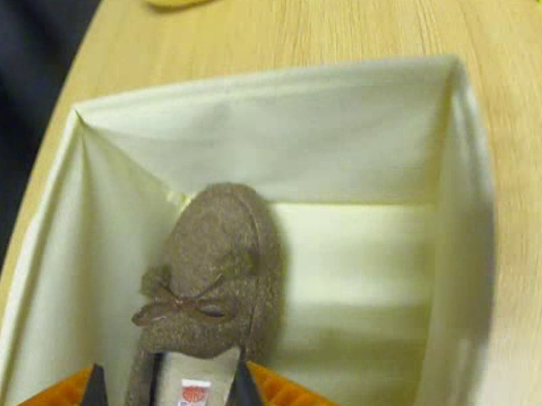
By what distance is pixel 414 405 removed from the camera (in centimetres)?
24.1

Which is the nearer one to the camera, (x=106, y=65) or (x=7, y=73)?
(x=106, y=65)

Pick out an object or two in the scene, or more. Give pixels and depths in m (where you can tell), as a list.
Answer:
- brown moccasin slipper (203,326)
- open storage box (309,128): 0.204 m

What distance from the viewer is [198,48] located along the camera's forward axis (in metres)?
0.44

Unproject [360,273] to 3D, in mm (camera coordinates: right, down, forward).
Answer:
(61, 53, 281)

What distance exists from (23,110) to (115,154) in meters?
0.73

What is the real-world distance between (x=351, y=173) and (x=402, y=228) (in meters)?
0.07

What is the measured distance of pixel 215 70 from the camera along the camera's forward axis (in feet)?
1.38

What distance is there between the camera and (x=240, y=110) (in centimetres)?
19.3

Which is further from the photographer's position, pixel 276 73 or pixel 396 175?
pixel 396 175

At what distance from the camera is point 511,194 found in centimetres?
29.3

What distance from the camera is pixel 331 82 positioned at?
170mm

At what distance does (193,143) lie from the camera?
22.8 cm

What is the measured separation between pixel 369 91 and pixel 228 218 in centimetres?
13.0

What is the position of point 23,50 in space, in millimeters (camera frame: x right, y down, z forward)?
(-492, -368, 732)

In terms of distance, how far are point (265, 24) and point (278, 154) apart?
0.857ft

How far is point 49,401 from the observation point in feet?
0.34

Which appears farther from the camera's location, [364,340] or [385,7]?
[385,7]
